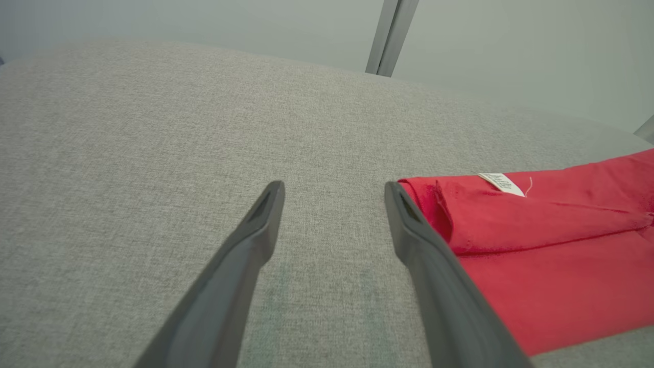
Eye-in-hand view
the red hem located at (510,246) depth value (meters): 0.161
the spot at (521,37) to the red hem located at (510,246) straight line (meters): 0.684
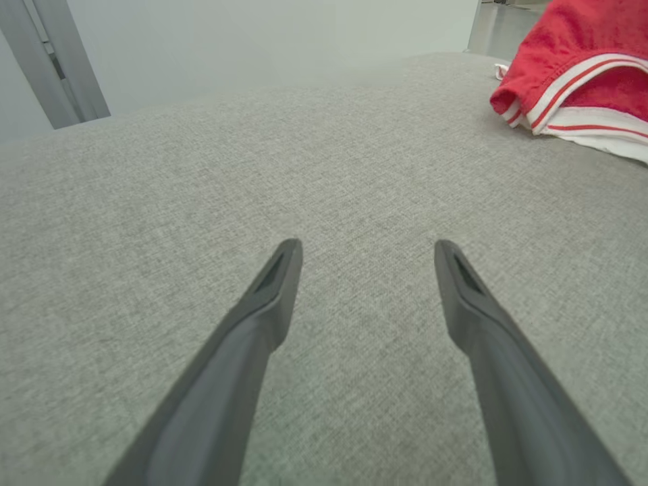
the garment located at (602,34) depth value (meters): 0.220
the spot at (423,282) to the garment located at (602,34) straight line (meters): 0.263
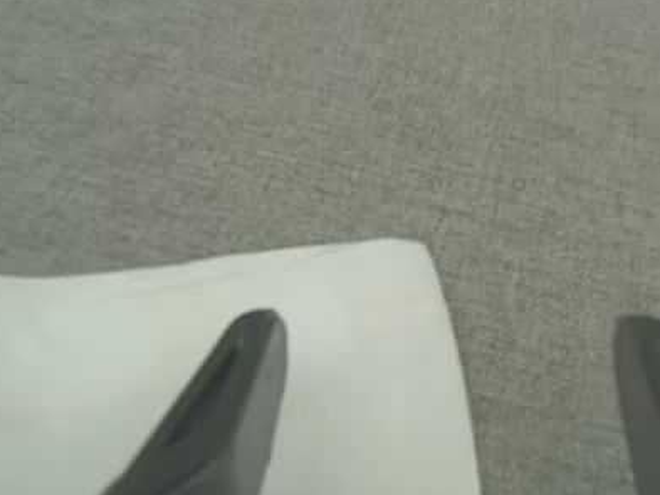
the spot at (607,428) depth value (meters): 0.135
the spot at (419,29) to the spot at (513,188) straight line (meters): 0.056
